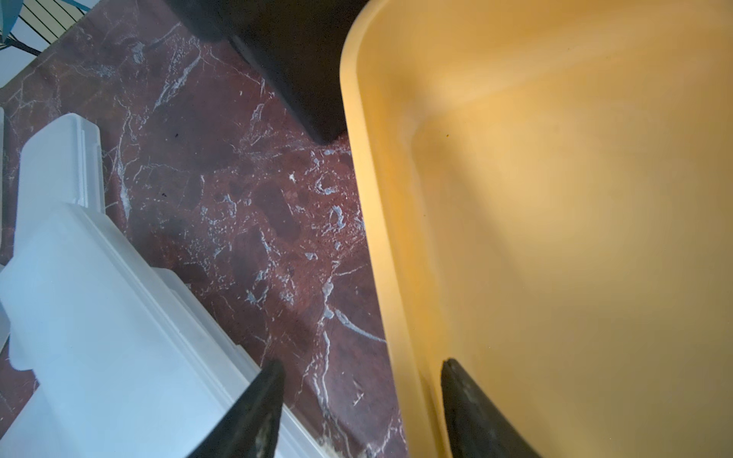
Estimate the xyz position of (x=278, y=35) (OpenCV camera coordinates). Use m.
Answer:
(-0.034, -0.075, 0.109)

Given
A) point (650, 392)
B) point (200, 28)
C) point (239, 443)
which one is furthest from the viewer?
point (650, 392)

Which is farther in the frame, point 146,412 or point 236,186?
point 236,186

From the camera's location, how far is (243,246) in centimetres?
18.9

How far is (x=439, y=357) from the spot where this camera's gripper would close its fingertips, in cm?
4.7

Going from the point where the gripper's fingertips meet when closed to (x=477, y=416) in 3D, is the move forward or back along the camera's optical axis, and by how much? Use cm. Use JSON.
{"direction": "back", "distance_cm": 2.7}

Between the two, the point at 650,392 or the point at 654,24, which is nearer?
the point at 650,392

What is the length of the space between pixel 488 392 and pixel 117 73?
0.43 meters

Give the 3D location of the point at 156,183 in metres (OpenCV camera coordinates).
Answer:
(-0.178, -0.035, 0.226)

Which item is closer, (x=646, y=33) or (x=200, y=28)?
(x=200, y=28)

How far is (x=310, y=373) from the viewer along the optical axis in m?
0.16

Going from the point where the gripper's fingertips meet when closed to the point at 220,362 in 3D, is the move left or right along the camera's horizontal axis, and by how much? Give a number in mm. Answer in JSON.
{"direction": "left", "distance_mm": 76}

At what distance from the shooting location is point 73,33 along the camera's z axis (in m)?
0.33

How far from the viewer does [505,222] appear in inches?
5.78

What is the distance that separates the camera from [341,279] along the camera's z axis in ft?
0.55

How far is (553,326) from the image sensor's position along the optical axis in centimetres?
12.9

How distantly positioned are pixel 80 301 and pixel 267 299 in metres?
0.11

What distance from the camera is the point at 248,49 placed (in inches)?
4.23

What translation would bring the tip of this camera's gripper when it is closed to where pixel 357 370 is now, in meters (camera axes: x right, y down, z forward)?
(-0.002, 0.028, 0.055)

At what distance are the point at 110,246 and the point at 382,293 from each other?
0.601 feet

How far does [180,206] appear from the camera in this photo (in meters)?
0.21

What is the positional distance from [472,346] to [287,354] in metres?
0.11

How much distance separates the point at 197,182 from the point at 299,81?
136 millimetres

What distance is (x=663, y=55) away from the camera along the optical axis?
148mm

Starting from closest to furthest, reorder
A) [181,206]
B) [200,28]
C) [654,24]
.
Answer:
1. [200,28]
2. [654,24]
3. [181,206]

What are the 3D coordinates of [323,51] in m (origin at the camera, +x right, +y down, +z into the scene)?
(-0.018, -0.082, 0.130)

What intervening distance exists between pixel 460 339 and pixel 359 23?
0.15 meters
